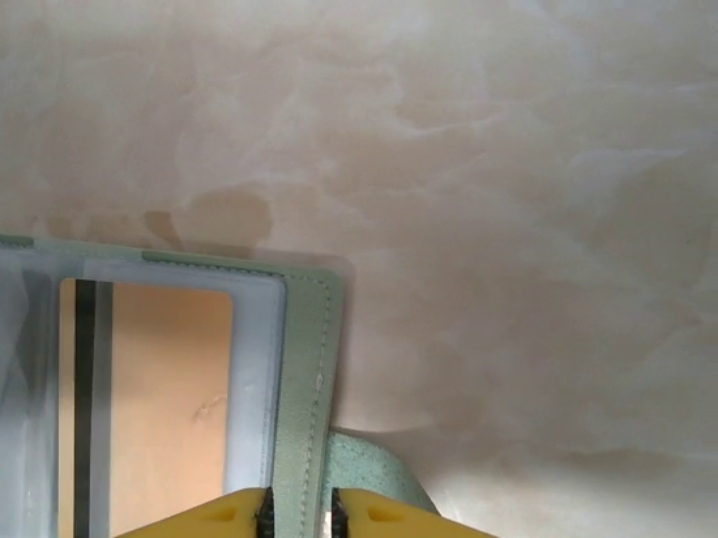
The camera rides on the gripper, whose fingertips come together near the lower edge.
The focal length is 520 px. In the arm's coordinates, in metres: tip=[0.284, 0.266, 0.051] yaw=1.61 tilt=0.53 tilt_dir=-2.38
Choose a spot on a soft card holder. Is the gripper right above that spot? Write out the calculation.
Soft card holder: at (308, 366)
Where the gripper would land: (360, 447)
Error right in the picture ≈ -0.014 m
Error up in the picture ≈ 0.021 m
Picture right, in the arm's axes = (cos(yaw), sin(yaw)) = (cos(1.61), sin(1.61)) = (-0.039, 0.999)
Picture up, in the arm's axes = (-sin(yaw), cos(yaw)) = (-0.999, -0.039)
Move = error right × picture right + error up × picture up = -0.014 × (-0.039, 0.999) + 0.021 × (-0.999, -0.039) = (-0.020, -0.015) m
Target = tip + move = (0.284, 0.266) + (-0.020, -0.015) = (0.264, 0.251) m
Distance to move = √((-0.020)² + (-0.015)²) = 0.025 m
Lined up (within 0.02 m)? 0.025 ≥ 0.02, so no
